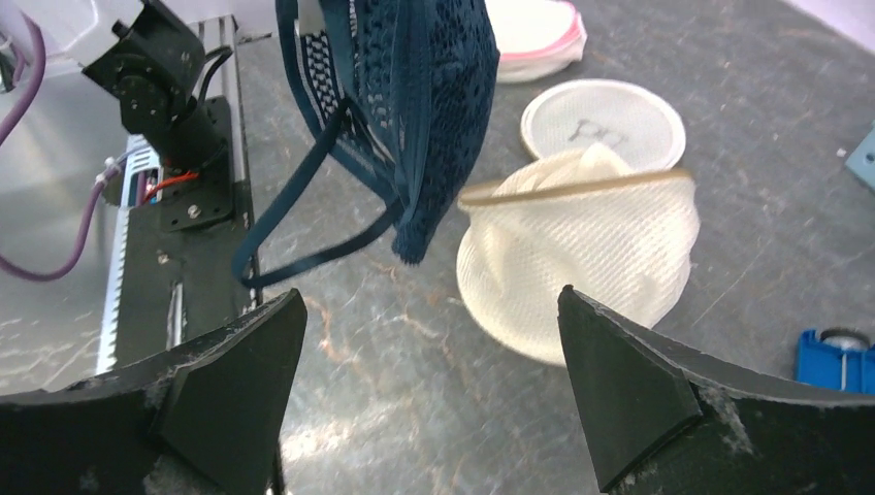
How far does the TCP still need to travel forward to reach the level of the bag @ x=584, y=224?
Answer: 11.1 cm
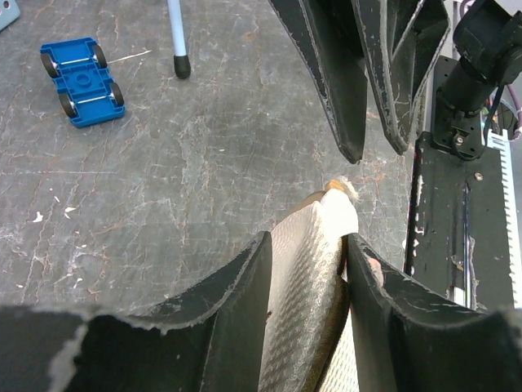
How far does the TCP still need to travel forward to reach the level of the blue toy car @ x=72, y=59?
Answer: 28.0 cm
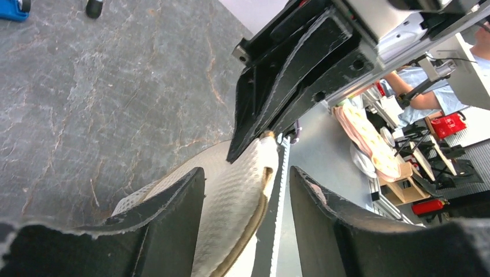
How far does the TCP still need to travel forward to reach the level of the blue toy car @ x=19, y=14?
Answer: 22.6 cm
